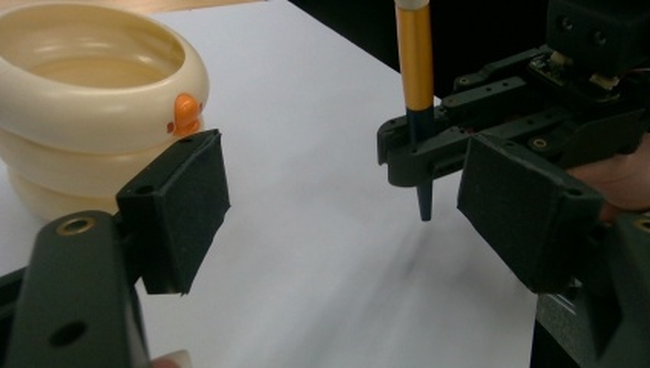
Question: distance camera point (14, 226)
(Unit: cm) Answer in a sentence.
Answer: The distance between the lens and point (14, 226) is 18.7 centimeters.

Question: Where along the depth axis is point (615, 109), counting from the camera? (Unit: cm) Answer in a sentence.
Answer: The estimated depth of point (615, 109) from the camera is 15.1 centimeters.

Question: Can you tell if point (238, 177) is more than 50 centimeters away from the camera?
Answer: no

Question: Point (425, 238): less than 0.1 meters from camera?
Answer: no

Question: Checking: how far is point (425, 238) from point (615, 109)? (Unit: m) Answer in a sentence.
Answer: The estimated distance from point (615, 109) to point (425, 238) is 0.167 meters.

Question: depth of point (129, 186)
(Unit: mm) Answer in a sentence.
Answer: Point (129, 186) is at a depth of 75 millimeters.

